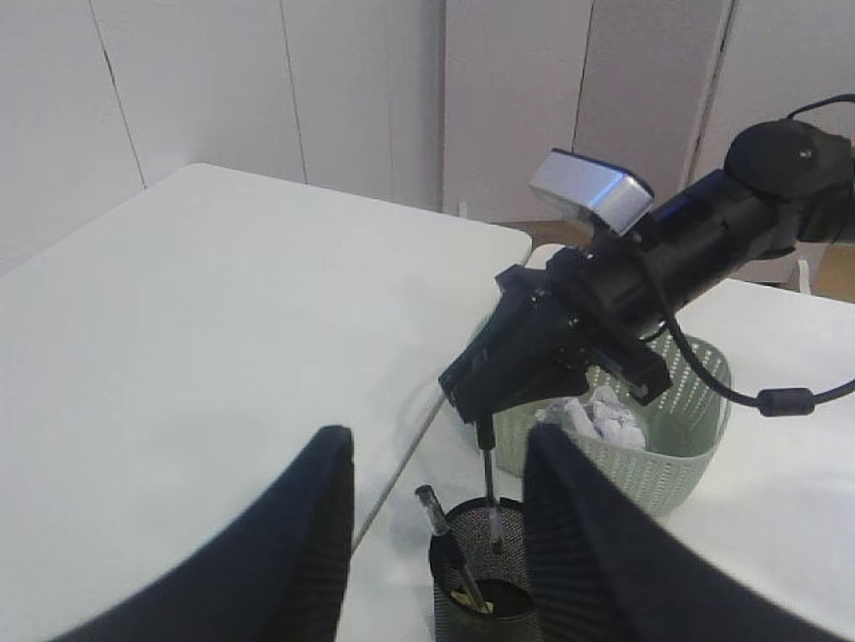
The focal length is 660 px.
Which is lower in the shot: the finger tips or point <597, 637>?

point <597, 637>

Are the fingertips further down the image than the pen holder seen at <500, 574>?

no

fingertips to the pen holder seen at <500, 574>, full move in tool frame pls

1.9 inches to the right; 11.1 inches down; 10.7 inches forward

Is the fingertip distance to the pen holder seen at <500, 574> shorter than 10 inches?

no

